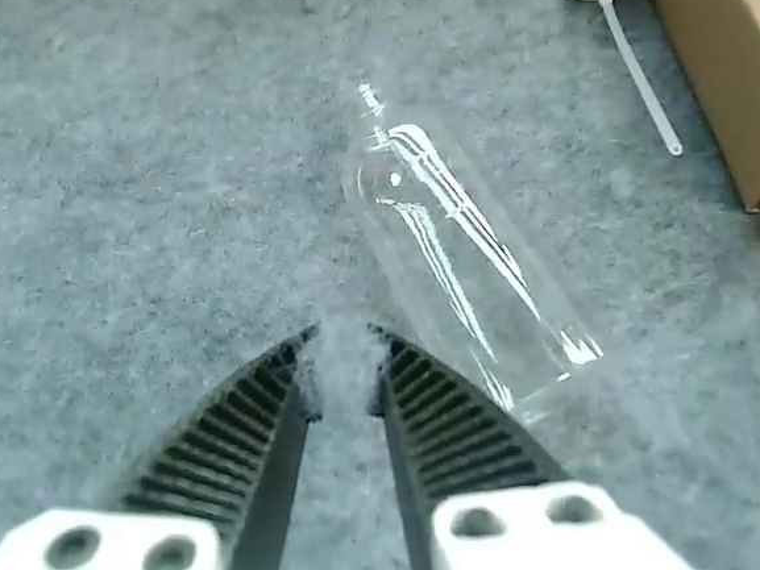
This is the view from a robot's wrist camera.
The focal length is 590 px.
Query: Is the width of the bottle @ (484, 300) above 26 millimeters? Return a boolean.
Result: true
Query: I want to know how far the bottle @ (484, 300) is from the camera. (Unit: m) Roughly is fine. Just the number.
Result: 0.19
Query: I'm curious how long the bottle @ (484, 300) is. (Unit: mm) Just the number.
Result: 109
